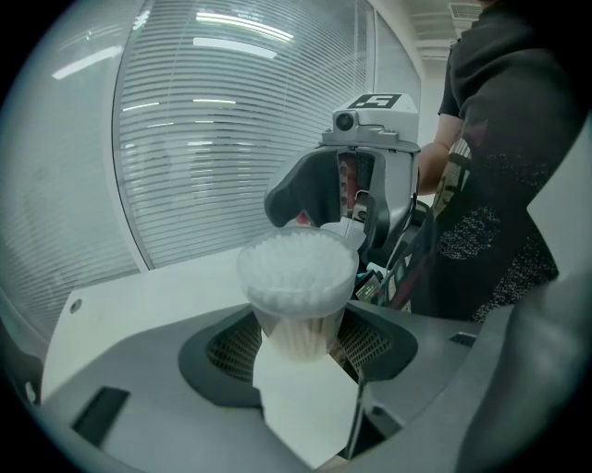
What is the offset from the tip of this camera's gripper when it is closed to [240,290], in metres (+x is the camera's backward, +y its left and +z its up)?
(-0.235, 0.156, -0.093)

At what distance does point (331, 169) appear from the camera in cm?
12.7

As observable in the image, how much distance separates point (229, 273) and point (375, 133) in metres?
0.449

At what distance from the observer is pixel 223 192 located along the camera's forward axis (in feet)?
1.370

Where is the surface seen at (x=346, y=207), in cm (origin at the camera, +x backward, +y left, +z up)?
(-16.3, -6.1, 3.5)

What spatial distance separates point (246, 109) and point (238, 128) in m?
0.069

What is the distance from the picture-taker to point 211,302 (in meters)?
0.298

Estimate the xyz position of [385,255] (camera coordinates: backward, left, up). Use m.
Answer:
(-0.894, -0.633, -0.140)

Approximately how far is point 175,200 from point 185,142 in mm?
171

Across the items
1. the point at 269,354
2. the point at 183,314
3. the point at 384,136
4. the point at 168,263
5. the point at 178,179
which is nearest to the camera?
the point at 384,136

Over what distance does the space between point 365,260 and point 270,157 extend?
95.1 centimetres

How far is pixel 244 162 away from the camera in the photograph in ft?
1.351

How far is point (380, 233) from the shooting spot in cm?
6.9

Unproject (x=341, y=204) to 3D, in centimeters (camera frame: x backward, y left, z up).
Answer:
(-15.9, -5.4, 3.7)

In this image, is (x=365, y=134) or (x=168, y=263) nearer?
(x=365, y=134)

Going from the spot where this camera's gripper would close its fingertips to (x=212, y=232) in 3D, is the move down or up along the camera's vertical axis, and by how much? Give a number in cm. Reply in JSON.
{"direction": "up", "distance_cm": 6.6}

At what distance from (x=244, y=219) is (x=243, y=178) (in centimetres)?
14.9

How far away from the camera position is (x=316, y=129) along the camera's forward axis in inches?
19.23

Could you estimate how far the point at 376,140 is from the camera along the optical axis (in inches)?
4.02

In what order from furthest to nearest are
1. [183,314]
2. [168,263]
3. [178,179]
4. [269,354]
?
[168,263]
[178,179]
[183,314]
[269,354]

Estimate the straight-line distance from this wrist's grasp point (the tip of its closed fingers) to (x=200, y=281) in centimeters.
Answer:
37.9

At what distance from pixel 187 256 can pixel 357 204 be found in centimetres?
55.2

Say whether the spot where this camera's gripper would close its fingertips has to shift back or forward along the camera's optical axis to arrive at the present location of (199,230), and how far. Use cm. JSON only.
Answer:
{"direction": "forward", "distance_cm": 31.1}

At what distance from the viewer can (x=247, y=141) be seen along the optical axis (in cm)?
38.3

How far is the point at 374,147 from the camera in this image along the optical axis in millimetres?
104

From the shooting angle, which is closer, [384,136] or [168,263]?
[384,136]

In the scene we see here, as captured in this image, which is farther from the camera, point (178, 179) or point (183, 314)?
point (178, 179)
